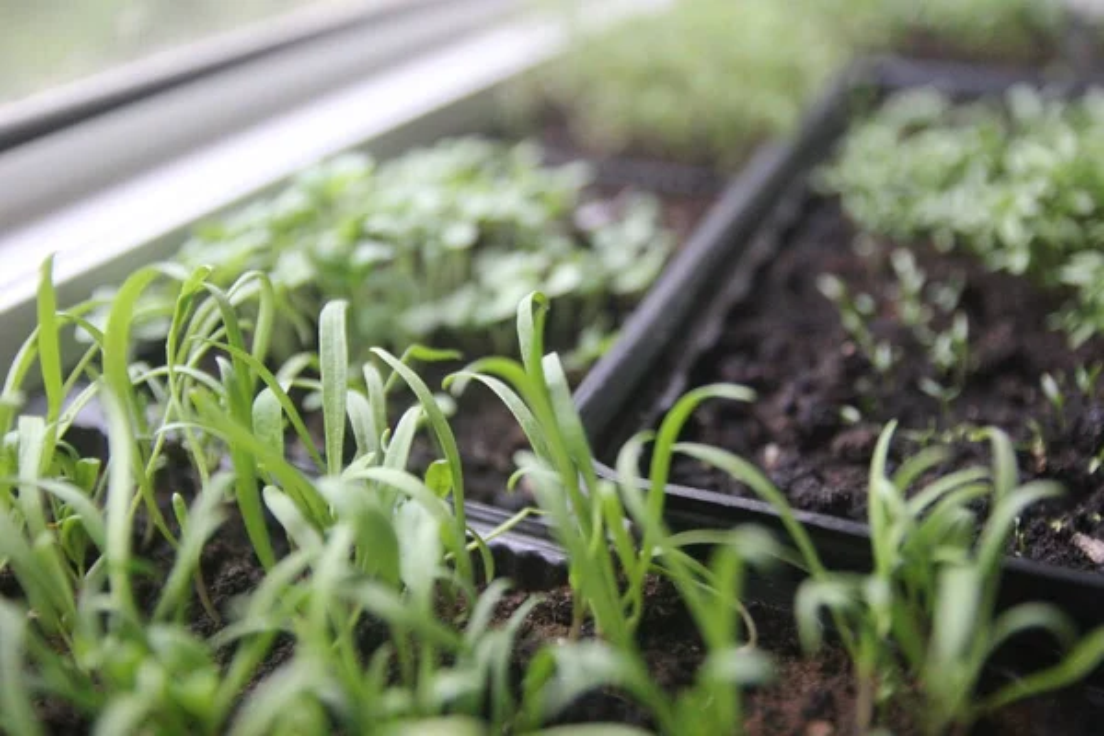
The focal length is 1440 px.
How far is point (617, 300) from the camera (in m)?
0.393
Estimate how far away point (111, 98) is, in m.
0.377
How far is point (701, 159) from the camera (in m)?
0.487
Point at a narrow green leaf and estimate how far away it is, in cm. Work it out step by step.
Position in the image: (333, 381)
Edges: (333, 302), (335, 473)
Size in the image = sqrt((335 - 333)^2 + (473 - 302)^2) = 171 px
Physical size ≈ 3.1 cm
Distance = focal length * physical size / size in the image = 1440 * 3.1 / 171 = 26.1 cm
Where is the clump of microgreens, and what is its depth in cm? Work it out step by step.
Position in the image: (435, 249)
Edges: (177, 256), (670, 241)
Size in the image = sqrt((670 - 177)^2 + (256 - 241)^2) = 493 px
Physical size ≈ 12.5 cm
Distance = focal length * physical size / size in the image = 1440 * 12.5 / 493 = 36.5 cm
